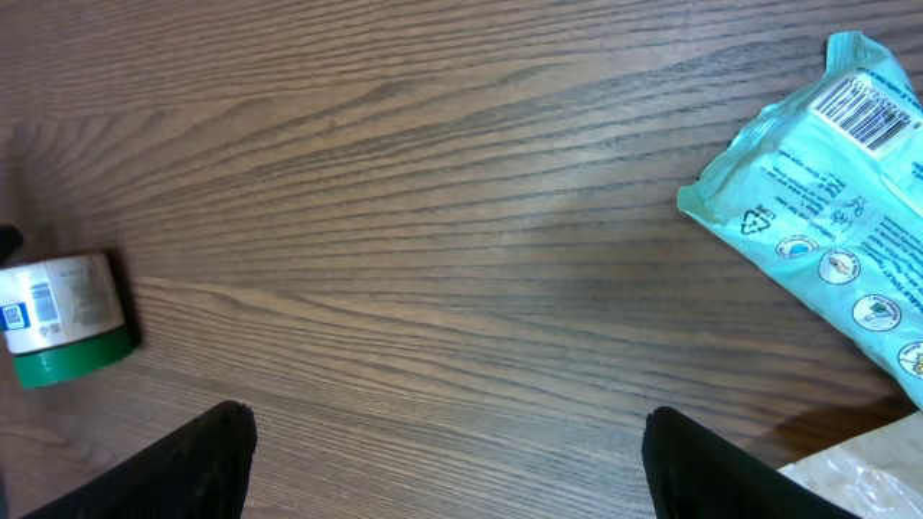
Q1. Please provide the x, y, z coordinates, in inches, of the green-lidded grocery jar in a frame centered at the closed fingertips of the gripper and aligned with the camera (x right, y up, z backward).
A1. (-10.4, -0.6, -8.6)

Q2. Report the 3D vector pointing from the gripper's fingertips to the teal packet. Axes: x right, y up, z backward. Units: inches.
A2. (4.8, 2.2, -2.6)

